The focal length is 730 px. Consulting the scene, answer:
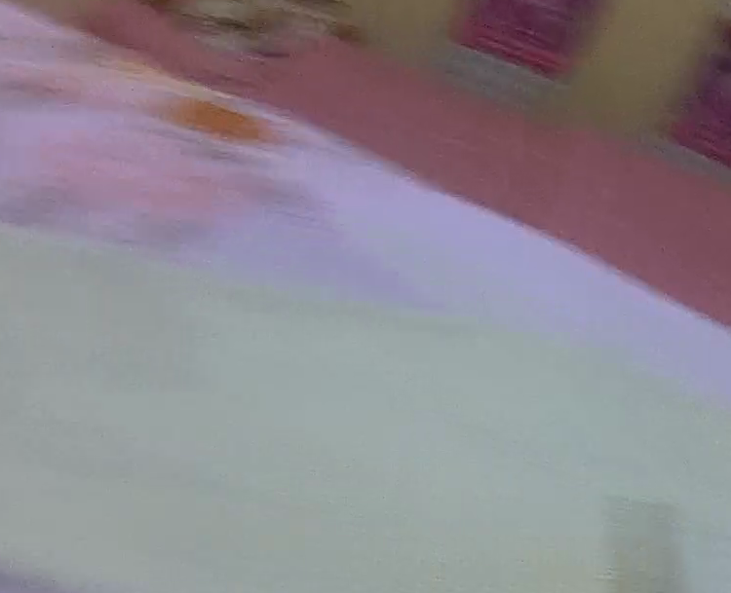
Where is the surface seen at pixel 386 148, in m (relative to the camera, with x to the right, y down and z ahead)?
(0.031, -0.263, 1.282)

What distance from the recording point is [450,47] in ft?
7.70

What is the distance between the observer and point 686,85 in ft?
7.10

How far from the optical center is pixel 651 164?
5.391 ft

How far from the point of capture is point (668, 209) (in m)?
1.37

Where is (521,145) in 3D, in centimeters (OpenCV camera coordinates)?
(31.2, -32.0, 147.6)

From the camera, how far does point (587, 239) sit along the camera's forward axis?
3.568 ft

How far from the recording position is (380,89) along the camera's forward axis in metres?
1.61

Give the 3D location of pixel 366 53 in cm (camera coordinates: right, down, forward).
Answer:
(-1.4, -65.0, 187.2)

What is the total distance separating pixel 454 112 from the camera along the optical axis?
5.220 ft

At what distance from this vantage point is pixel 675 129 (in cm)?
223.8

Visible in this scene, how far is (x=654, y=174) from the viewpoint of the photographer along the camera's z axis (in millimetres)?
1561
